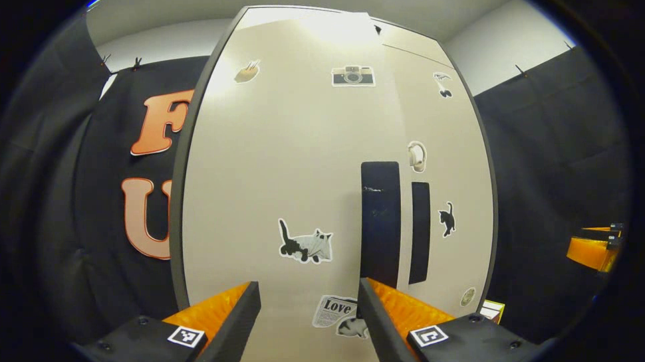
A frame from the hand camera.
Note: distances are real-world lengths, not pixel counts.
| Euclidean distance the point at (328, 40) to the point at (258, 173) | 30.3 centimeters |
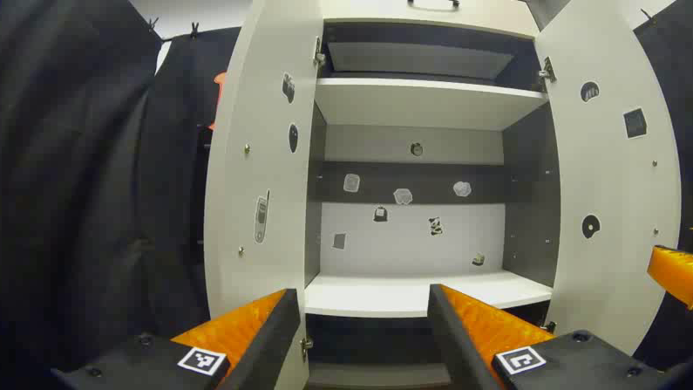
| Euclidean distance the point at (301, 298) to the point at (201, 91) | 91.4 centimeters |
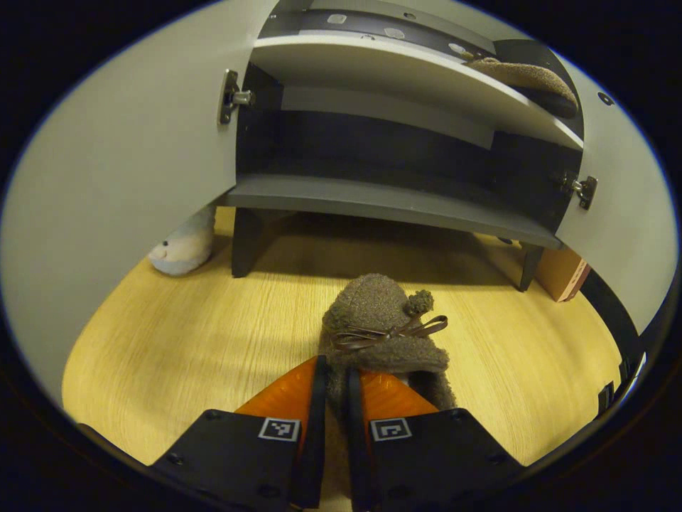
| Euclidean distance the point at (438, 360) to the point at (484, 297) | 25.1 centimeters |
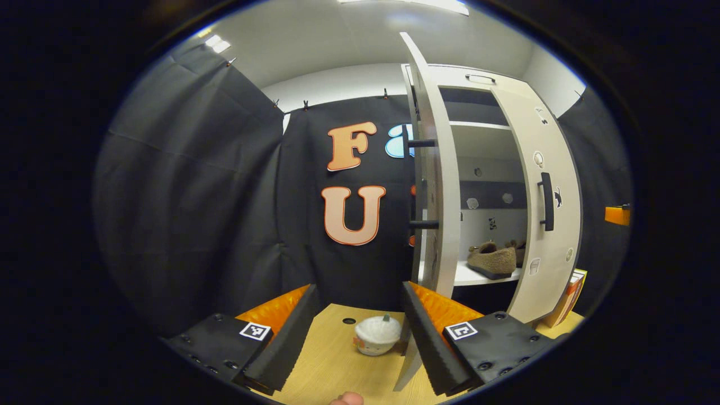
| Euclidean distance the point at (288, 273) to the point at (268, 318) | 84.9 centimeters |
